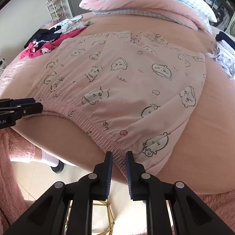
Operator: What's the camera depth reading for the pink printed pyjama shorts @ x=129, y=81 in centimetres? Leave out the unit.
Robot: 17.2
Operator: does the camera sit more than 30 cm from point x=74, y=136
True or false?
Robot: false
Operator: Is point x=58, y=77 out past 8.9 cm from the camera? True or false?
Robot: true
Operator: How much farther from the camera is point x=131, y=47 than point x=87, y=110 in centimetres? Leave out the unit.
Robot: 7.6
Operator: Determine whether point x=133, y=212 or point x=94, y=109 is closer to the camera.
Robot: point x=94, y=109
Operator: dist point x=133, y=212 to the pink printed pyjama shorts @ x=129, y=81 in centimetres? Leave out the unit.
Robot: 56.7
